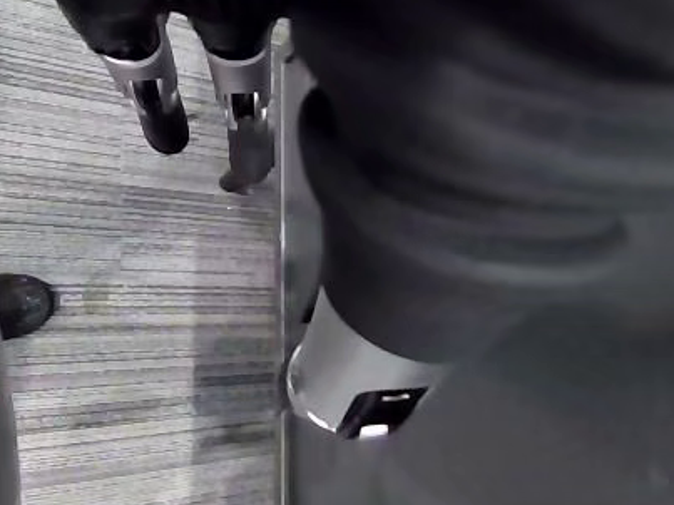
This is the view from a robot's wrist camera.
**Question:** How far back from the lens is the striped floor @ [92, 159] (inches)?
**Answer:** Approximately 21.4 in

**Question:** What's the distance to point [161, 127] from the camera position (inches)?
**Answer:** Approximately 6.4 in

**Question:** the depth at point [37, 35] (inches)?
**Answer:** Approximately 20.5 in

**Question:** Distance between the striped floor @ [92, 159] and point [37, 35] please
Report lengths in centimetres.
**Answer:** Approximately 14.0 cm

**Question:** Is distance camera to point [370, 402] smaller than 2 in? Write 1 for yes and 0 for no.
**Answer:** 0

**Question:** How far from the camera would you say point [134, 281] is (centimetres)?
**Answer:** Approximately 56.0 cm

